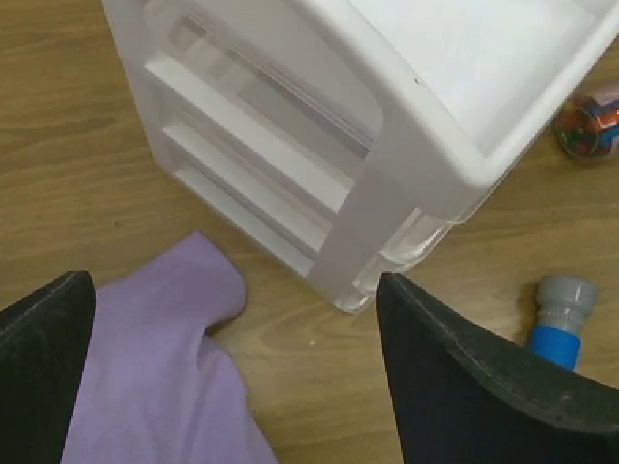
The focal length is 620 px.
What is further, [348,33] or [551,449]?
[348,33]

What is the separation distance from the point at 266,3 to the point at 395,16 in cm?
5.3

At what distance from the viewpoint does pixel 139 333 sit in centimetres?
33.9

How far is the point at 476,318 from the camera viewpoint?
1.324 ft

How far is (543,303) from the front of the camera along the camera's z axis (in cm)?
39.1

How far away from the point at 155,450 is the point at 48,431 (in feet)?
0.723

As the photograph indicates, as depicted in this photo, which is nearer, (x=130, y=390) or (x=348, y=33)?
(x=348, y=33)

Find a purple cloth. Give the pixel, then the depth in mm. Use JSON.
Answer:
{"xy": [161, 455], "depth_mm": 321}

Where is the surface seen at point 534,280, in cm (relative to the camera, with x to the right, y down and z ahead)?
(14.5, 3.1, 41.5)

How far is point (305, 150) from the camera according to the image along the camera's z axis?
272mm

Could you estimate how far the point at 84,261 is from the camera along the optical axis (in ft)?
1.266

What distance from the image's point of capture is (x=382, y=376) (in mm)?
387

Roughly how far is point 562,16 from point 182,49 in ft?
0.490

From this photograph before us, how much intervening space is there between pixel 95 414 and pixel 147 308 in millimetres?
64

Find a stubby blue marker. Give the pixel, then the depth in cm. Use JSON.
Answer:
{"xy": [559, 321], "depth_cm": 38.1}

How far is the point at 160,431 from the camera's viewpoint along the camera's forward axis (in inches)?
12.74

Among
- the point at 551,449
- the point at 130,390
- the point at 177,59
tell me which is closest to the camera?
the point at 551,449

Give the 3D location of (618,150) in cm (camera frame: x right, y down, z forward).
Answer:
(19.8, -5.3, 41.1)

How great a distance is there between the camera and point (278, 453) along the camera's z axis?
0.368 metres
